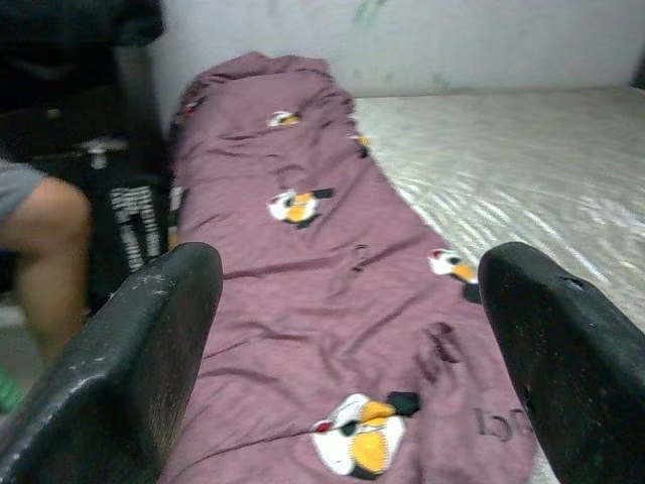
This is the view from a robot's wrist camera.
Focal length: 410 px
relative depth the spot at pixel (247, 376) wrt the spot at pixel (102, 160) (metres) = -0.541
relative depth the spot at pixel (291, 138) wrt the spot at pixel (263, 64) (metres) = -0.243
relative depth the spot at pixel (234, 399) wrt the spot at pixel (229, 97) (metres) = -0.681
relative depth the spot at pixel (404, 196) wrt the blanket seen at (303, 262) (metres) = 0.227
